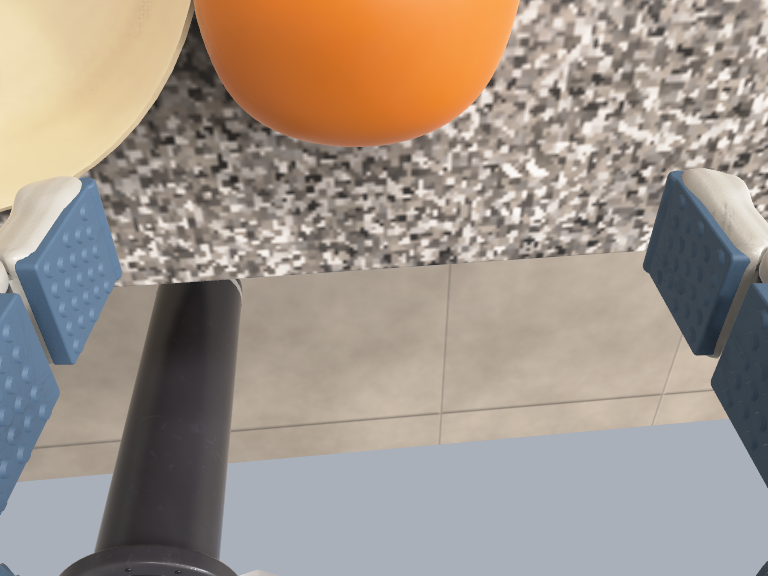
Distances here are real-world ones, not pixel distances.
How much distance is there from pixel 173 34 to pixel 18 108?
0.09 m

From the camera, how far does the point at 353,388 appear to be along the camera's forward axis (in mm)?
1760

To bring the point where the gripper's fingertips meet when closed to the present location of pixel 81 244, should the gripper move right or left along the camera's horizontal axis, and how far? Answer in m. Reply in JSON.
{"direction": "left", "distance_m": 0.054}

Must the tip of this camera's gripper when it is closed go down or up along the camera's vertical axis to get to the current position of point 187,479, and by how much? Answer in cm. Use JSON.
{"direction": "down", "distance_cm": 20.0}

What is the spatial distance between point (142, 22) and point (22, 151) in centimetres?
7.4

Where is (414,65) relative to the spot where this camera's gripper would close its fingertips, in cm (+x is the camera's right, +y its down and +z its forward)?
(1.0, -6.0, 9.2)

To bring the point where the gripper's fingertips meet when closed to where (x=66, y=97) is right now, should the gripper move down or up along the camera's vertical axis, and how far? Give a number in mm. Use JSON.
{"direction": "up", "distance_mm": 65}

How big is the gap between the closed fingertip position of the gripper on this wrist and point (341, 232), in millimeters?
245

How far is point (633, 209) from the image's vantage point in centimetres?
39.3

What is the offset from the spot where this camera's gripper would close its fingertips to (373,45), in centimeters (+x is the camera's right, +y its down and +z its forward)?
(-0.3, -6.3, 8.3)

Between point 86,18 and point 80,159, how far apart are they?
59 millimetres

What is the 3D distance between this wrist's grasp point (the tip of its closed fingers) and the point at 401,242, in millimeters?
252

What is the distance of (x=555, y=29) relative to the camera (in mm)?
327

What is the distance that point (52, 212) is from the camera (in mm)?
120

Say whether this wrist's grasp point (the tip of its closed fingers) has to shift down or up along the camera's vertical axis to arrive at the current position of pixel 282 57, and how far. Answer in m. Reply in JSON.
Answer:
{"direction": "up", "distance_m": 0.061}

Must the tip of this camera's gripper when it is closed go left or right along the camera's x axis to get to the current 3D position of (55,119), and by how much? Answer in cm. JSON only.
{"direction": "left", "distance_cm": 13.5}

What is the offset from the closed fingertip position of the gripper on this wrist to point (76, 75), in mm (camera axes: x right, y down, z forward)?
(-126, -74, 151)

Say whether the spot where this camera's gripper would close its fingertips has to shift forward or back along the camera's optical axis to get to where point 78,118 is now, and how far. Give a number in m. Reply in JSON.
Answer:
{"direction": "forward", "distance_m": 0.144}

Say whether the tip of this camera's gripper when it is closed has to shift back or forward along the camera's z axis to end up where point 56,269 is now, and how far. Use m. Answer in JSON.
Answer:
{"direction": "back", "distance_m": 0.023}

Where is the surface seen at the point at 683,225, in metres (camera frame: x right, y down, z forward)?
(0.053, -0.011, 0.126)
